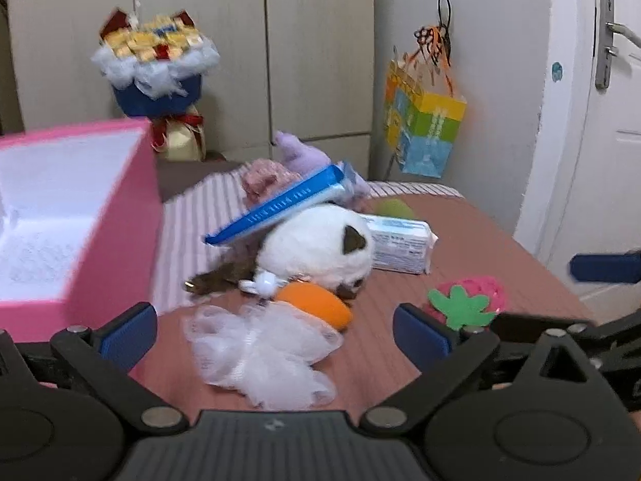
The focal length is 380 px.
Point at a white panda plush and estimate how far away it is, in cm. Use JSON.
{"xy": [325, 244], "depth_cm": 25.8}
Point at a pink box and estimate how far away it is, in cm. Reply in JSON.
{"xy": [35, 237], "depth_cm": 36.8}
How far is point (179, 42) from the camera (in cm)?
70.7
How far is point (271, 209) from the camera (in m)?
0.29
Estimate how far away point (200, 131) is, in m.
0.86
